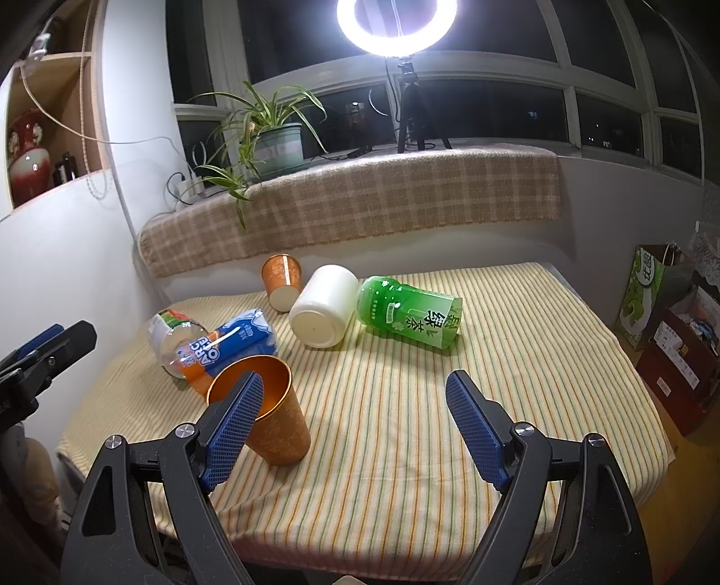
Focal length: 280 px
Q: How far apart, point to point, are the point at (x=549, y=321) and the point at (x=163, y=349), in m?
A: 0.494 m.
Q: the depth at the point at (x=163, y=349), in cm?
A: 28.7 cm.
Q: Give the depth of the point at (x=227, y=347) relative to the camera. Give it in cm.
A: 29.1 cm.
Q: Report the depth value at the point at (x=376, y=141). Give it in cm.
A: 106.1 cm.
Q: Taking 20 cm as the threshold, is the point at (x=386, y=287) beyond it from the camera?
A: Yep.
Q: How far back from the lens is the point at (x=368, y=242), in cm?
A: 49.0 cm.
